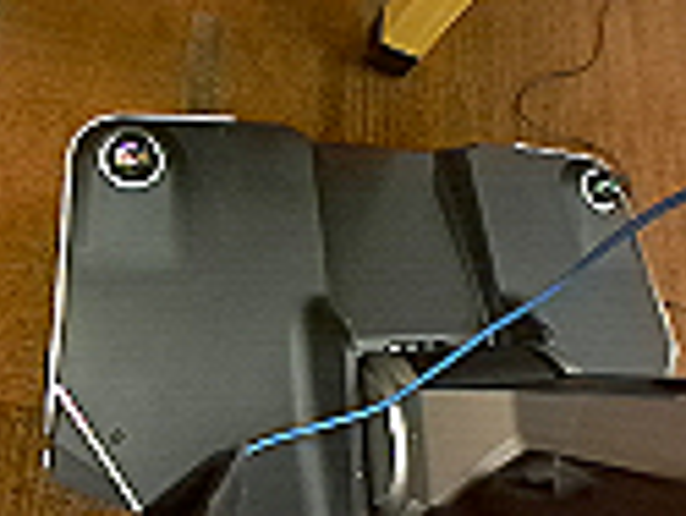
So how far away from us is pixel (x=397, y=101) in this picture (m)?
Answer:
It's 0.913 m away.
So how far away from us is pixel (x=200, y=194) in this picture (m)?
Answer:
It's 0.446 m away.
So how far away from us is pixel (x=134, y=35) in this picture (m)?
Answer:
It's 0.749 m away.
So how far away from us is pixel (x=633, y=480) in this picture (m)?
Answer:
It's 0.229 m away.
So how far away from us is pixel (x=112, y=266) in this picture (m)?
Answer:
It's 0.406 m away.
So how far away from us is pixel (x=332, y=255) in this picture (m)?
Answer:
It's 0.503 m away.
